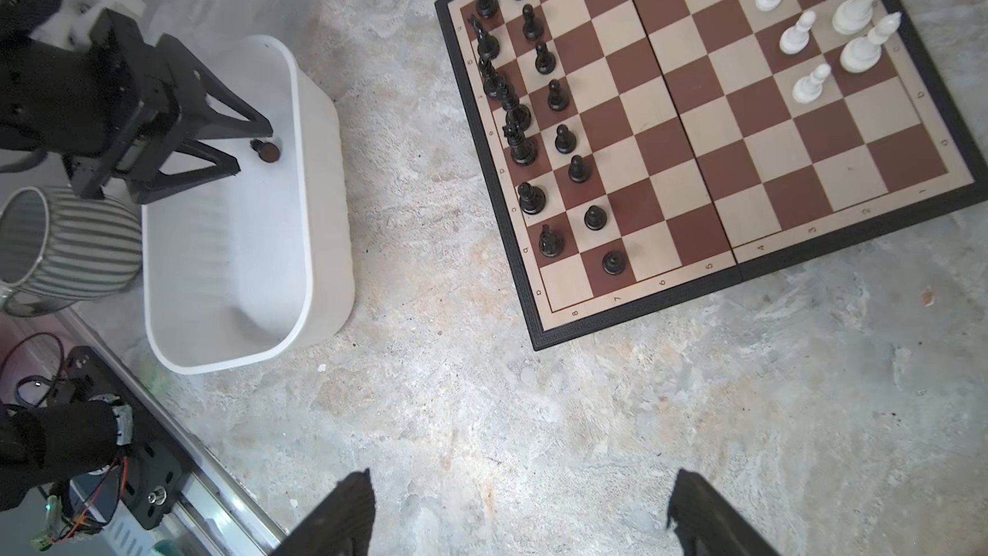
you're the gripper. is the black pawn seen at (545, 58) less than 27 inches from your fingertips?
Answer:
yes
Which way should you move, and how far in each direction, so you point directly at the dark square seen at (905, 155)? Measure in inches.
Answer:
right: 9.4 inches and up: 1.8 inches
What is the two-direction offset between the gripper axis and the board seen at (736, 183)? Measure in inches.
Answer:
right: 5.8 inches and up: 1.1 inches
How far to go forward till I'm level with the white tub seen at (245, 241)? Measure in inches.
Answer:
11.4 inches
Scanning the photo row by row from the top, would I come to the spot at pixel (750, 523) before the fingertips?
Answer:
no
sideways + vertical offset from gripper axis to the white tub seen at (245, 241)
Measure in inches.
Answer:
left: 10.4 inches and down: 1.9 inches
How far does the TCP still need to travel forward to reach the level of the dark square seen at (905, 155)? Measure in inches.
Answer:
6.9 inches
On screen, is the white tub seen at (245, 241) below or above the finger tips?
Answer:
above
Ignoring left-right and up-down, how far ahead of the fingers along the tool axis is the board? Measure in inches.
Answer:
7.4 inches
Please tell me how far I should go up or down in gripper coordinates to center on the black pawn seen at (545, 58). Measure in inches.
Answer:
up: 3.8 inches
